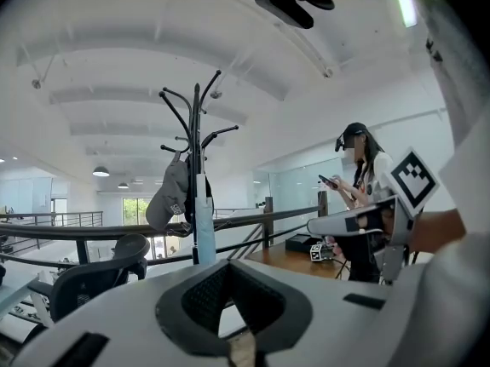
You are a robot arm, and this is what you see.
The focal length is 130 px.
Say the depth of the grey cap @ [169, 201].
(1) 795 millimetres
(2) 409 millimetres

2

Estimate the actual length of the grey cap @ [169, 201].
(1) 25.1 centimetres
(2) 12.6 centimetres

1

